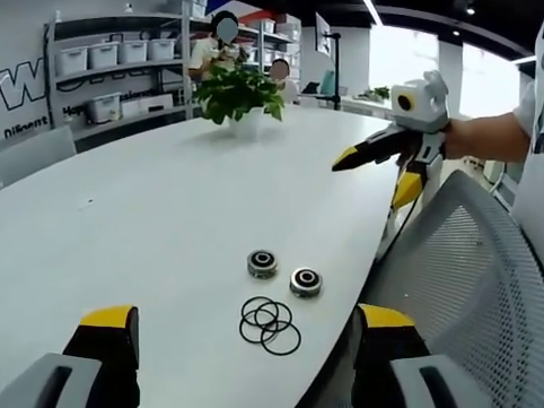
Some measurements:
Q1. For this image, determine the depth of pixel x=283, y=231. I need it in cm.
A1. 41.1 cm or so.

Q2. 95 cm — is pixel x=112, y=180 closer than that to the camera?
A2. Yes.

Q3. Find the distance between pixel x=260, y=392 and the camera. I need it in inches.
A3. I'd estimate 7.1 in.

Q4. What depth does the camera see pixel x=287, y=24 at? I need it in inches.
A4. 137.8 in from the camera.

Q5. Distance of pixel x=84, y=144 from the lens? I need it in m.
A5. Roughly 1.944 m from the viewpoint.

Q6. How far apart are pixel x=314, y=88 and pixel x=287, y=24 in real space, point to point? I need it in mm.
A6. Roughly 2648 mm.

